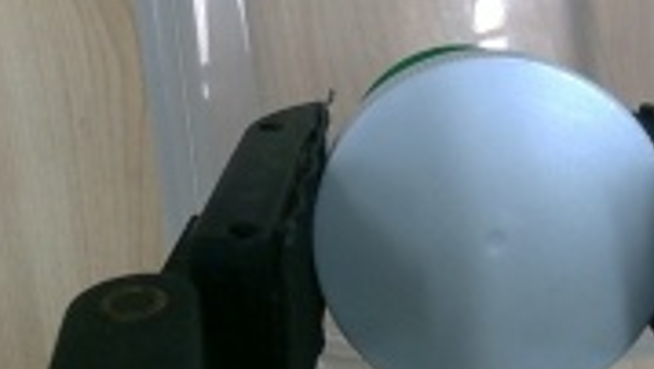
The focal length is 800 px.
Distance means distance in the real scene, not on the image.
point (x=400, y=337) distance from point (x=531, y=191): 2.2 centimeters.
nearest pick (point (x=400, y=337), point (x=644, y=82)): Point (x=400, y=337).
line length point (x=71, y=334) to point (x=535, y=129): 4.9 centimeters.
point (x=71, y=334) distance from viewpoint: 6.9 centimeters.
